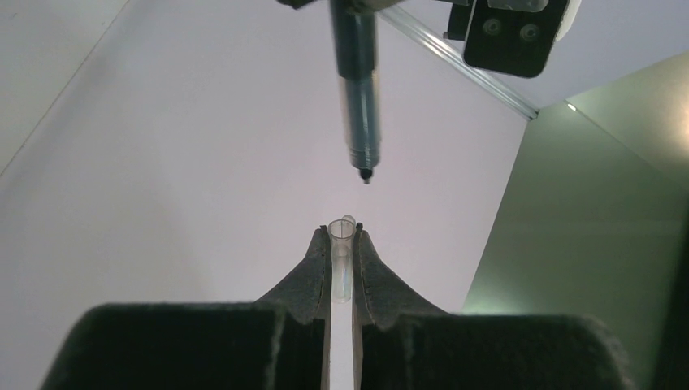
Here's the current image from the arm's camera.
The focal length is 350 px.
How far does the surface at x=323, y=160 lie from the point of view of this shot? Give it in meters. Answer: 0.78
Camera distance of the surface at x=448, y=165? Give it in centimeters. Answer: 87
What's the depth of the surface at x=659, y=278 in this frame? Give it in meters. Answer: 1.22
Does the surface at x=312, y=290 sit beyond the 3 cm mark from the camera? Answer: Yes.
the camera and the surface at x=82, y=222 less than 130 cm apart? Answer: Yes.
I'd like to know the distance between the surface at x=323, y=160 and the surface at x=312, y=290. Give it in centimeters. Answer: 71
